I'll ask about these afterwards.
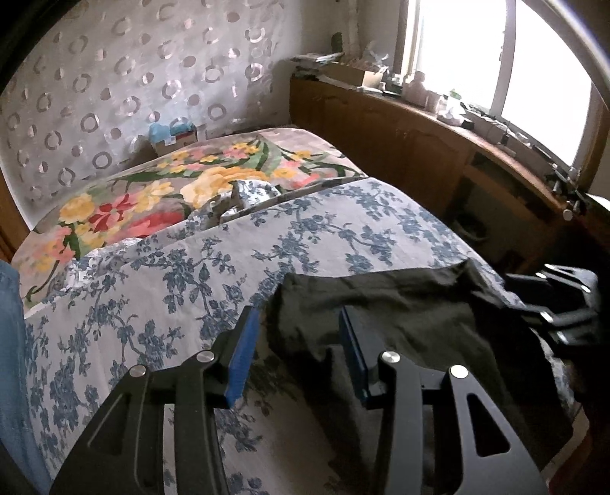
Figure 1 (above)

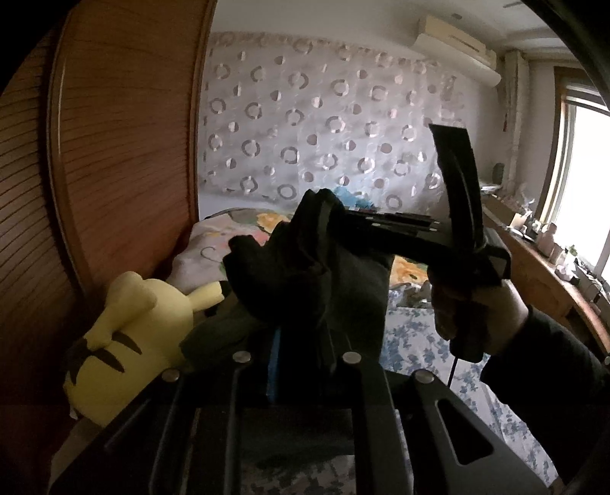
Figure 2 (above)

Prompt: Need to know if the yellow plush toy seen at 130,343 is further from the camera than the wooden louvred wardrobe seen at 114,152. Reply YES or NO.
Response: NO

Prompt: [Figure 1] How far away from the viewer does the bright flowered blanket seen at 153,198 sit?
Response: 670 mm

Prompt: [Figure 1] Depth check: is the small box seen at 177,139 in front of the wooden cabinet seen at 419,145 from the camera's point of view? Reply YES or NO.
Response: NO

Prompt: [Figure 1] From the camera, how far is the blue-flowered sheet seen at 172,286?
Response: 176 mm

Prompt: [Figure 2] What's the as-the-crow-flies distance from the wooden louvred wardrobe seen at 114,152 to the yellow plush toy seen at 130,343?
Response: 473 mm

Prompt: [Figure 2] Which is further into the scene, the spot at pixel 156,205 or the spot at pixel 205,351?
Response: the spot at pixel 156,205

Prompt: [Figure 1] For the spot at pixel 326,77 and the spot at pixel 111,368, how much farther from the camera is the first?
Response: 1136 mm

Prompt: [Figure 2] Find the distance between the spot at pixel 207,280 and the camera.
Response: 650 mm

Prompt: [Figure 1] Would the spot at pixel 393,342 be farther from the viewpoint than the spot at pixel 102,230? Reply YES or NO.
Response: NO

